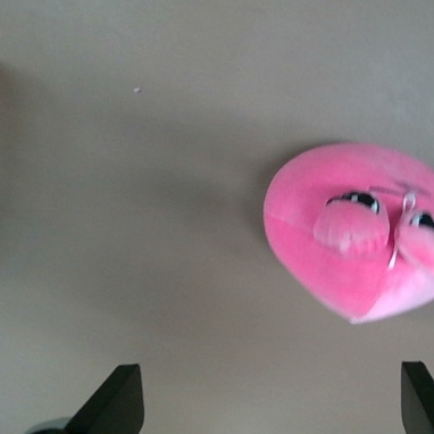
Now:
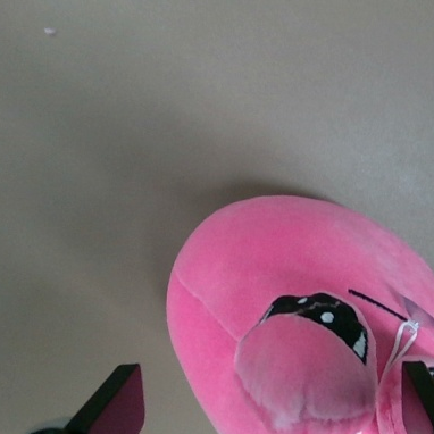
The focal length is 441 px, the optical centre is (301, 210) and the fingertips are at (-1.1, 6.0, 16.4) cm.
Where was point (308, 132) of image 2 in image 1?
[323, 101]
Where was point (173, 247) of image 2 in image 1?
[257, 204]
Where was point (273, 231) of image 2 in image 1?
[316, 168]
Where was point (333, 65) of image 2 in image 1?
[326, 50]
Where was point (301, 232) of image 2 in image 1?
[333, 164]
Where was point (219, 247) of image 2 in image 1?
[288, 187]
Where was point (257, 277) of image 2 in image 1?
[314, 196]
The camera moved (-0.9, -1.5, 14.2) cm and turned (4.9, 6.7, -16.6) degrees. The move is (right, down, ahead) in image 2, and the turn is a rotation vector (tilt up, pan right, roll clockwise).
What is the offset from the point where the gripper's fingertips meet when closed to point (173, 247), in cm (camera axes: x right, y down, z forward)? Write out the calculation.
Match in image 1: (257, 204)
Lens distortion: small
Without the rotation = (257, 204) rotated by (-4.9, -6.7, 16.6) degrees = (203, 221)
Shift in x = 203 - 173 = 30 px
Pixels from centre = 203 - 301 = -98 px
Depth = (focal length * move right - pixels from centre * move ahead) / shift = (441 * (-0.9) - (-98) * 14.2) / 30 = (-396.9 - (-1391.6)) / 30 = 994.7 / 30 = 33.2 cm
Right of the camera = (x - centre x) * depth / focal length = (173 - 301) * 33.2 / 441 = -9.6 cm
Down from the camera = (y - centre y) * depth / focal length = (247 - 210) * 33.2 / 441 = 2.8 cm
From the fingertips = (right, down, depth) - fingertips = (-9.6, 2.8, 33.2) - (-1.1, 6.0, 16.4) = (-8.5, -3.2, 16.8) cm
Would the fingertips close on that exact spot? no
